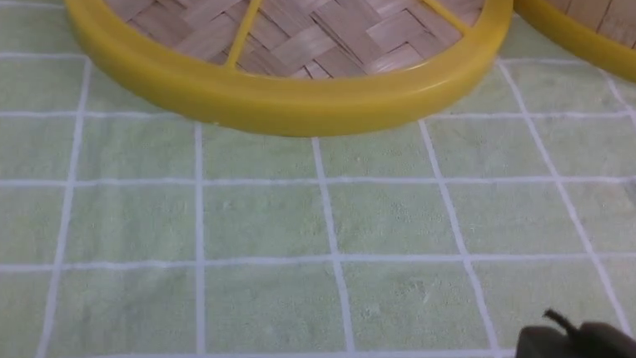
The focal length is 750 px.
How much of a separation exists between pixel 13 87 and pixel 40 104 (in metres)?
0.017

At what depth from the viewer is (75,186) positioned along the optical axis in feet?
0.907

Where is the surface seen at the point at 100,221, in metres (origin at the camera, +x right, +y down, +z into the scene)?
(-0.078, 0.015, 0.266)

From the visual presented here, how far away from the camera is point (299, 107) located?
0.993 ft

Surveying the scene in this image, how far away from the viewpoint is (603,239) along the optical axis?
291mm

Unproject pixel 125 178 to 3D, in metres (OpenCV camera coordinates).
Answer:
(-0.073, 0.000, 0.282)

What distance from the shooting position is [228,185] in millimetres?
287

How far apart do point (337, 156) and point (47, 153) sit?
0.376 feet

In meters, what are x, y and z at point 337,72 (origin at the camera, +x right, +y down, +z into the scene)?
(0.008, -0.044, 0.316)

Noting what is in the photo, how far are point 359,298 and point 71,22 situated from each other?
18.6 centimetres

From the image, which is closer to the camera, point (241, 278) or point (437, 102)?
point (241, 278)

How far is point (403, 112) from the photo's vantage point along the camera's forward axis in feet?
1.049

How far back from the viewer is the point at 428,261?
272 mm

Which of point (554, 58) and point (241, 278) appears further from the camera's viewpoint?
point (554, 58)

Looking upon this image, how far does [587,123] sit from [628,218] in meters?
0.056

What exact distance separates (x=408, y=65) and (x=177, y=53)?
0.098m

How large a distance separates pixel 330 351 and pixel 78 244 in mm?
95

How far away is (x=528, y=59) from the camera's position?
370 millimetres

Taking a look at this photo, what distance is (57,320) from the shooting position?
236 mm

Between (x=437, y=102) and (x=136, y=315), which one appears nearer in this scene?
(x=136, y=315)

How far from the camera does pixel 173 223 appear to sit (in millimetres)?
270
